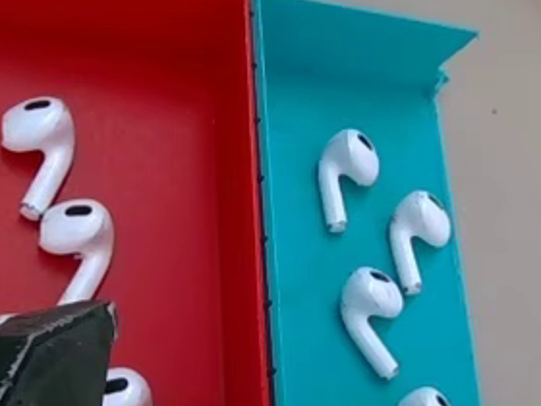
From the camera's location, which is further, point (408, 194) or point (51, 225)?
point (408, 194)

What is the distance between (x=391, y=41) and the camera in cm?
23.3

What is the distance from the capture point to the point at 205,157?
0.218m

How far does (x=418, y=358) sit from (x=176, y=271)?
7.2 cm

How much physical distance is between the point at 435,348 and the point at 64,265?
0.105 m

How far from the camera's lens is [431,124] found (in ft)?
0.815

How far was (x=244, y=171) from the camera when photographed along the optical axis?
0.194 metres

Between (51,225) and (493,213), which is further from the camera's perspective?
(493,213)

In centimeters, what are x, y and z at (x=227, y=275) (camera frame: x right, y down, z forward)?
(-1.1, 1.9, 19.9)

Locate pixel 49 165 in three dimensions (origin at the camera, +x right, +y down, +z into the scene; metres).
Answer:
(-0.055, -0.009, 0.196)

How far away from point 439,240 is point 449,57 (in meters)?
0.059

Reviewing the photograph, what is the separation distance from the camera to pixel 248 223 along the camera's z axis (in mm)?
187

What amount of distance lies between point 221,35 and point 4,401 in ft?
0.546

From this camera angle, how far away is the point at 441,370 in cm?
21.3

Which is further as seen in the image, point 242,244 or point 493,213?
point 493,213

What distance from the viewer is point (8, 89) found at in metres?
0.208

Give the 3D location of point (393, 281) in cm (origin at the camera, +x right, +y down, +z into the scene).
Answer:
(3.5, 2.2, 21.2)

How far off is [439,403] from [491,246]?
6.0 centimetres

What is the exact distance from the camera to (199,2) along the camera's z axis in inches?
8.29

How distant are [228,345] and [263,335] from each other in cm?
2.2

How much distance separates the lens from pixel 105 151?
0.687 feet
